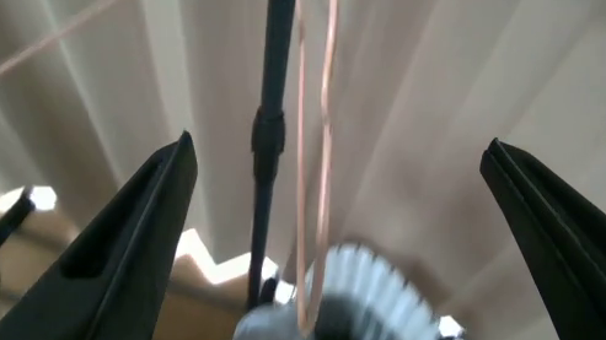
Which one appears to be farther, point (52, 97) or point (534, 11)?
point (52, 97)

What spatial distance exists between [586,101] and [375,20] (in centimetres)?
30.4

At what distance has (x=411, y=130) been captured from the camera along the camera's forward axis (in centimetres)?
61.1

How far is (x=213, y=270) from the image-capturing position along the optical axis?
3.431ft

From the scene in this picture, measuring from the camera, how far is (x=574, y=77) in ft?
1.61

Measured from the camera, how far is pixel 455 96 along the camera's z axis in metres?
0.55

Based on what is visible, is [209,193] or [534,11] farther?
[209,193]

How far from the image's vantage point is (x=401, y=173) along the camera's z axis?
2.292ft

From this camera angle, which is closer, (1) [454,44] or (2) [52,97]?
(1) [454,44]

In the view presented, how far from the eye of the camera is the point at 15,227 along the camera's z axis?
3.430 feet

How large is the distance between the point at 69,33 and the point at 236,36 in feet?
0.83

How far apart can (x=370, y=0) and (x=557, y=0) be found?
201mm

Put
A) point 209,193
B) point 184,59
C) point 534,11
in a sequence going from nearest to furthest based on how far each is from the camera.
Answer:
1. point 534,11
2. point 184,59
3. point 209,193

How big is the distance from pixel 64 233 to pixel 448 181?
3.164ft

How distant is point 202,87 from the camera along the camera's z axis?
636mm

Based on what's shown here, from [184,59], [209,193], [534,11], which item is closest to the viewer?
[534,11]

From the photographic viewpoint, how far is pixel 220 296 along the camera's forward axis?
3.321 ft

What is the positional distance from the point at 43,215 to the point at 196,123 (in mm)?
647

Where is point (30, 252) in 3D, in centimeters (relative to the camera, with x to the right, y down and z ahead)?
(-68.9, 20.8, 101.6)

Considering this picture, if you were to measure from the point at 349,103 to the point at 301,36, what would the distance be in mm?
134

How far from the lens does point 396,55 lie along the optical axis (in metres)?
0.51

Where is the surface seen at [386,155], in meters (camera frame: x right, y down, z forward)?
(0.140, -0.025, 0.665)

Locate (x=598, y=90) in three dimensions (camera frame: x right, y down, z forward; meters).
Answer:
(0.379, -0.103, 0.498)
